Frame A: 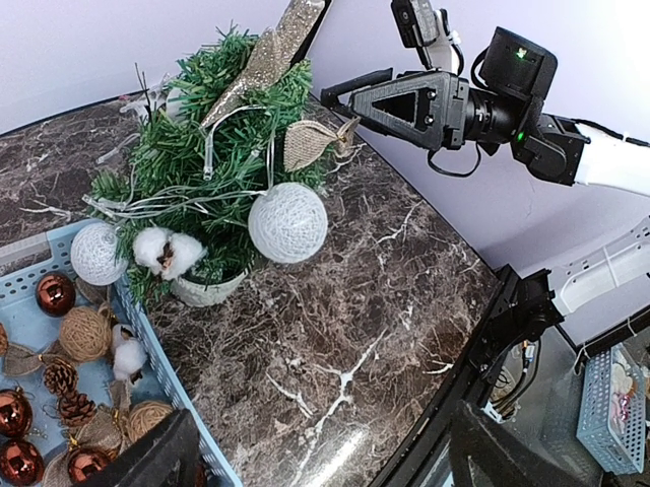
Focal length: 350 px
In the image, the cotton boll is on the left.
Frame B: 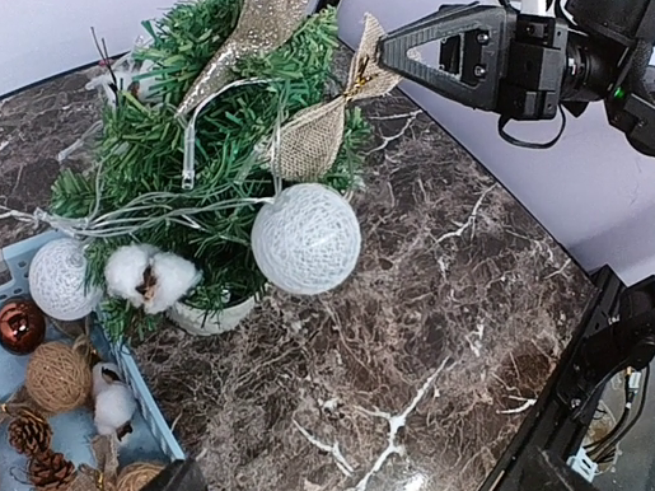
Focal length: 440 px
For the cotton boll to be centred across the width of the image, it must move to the right.
